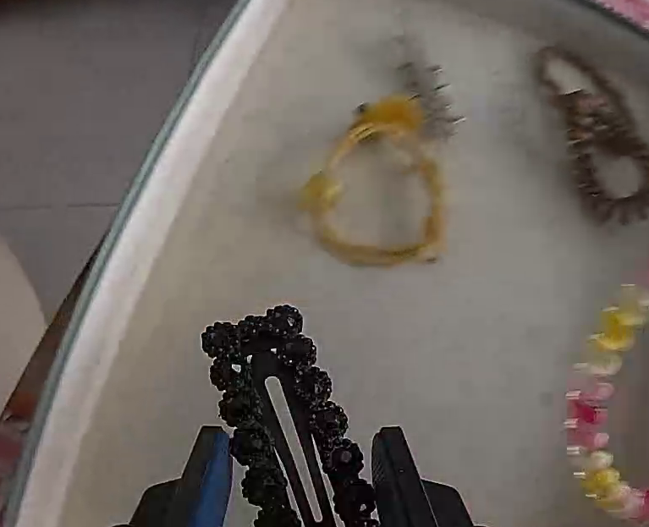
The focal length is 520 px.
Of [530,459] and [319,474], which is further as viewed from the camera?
[530,459]

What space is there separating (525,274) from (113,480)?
159 millimetres

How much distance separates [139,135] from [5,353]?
46.5 centimetres

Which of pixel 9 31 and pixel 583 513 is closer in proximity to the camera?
pixel 583 513

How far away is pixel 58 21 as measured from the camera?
892 millimetres

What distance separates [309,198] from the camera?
0.597 ft

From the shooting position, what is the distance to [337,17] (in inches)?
8.70

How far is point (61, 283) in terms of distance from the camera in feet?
2.385

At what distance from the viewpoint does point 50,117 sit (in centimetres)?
82.3

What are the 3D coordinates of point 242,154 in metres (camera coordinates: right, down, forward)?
(-0.030, -0.041, 0.191)

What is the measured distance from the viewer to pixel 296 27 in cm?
21.8

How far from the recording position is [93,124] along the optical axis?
82.1 cm

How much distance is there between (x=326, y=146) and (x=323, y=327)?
0.069 m

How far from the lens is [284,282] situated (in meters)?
0.172

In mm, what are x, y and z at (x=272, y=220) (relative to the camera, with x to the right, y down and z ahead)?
(-18, -15, 181)

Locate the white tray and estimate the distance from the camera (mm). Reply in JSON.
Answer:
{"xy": [161, 202], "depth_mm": 166}

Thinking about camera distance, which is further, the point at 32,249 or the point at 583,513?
the point at 32,249

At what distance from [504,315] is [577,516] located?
77 mm
